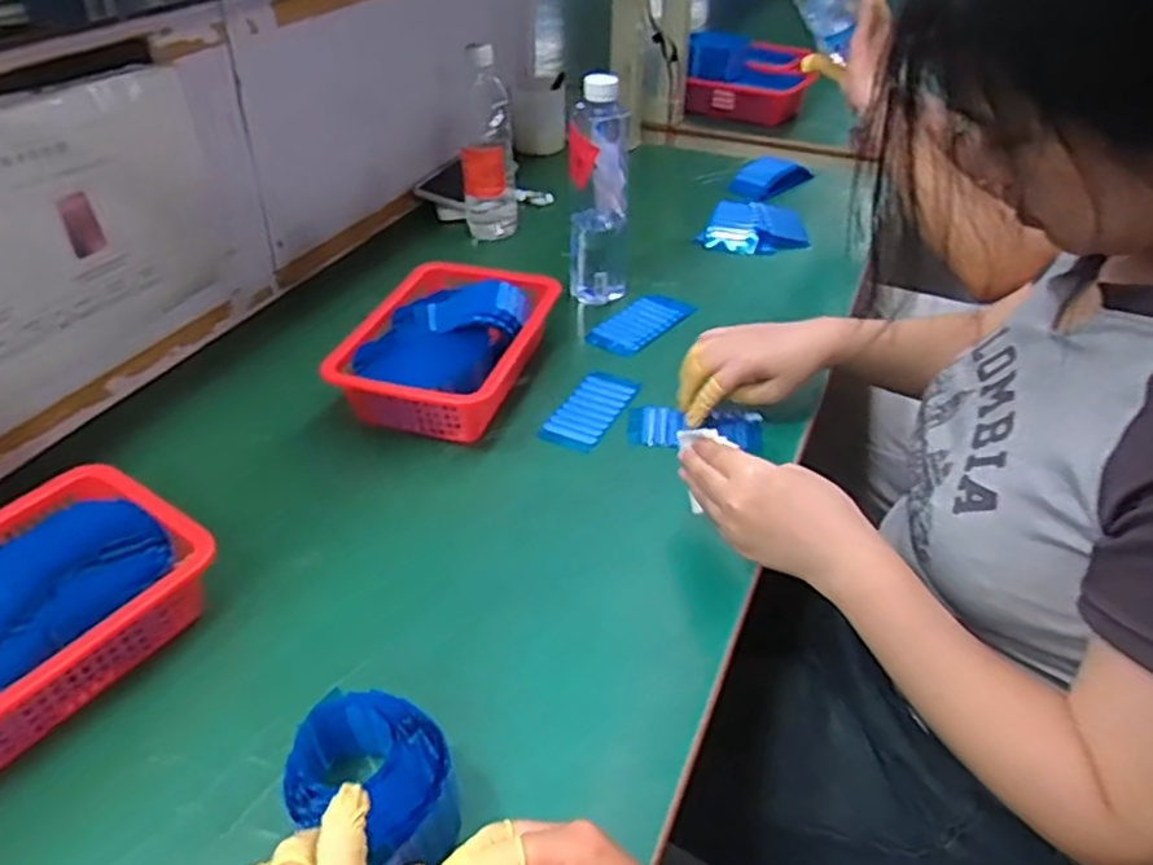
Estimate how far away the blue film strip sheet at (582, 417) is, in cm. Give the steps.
Edge pixels: (614, 376), (561, 444)
Real size ≈ 8.1 cm
Apparent size = √((614 - 561)² + (444 - 376)²) = 86 px
Focal length ≈ 780 px
Depth = focal length · real size / apparent size = 780 · 8.1 / 86 = 73.5 cm
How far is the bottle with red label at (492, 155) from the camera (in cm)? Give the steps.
Edge pixels: (477, 43), (493, 240)
Real size ≈ 24.5 cm
Apparent size = √((493 - 477)² + (240 - 43)²) = 198 px
Depth = focal length · real size / apparent size = 780 · 24.5 / 198 = 96.5 cm
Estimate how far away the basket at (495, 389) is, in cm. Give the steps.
Edge pixels: (319, 374), (561, 287)
Real size ≈ 24.5 cm
Apparent size = √((561 - 319)² + (374 - 287)²) = 257 px
Depth = focal length · real size / apparent size = 780 · 24.5 / 257 = 74.4 cm
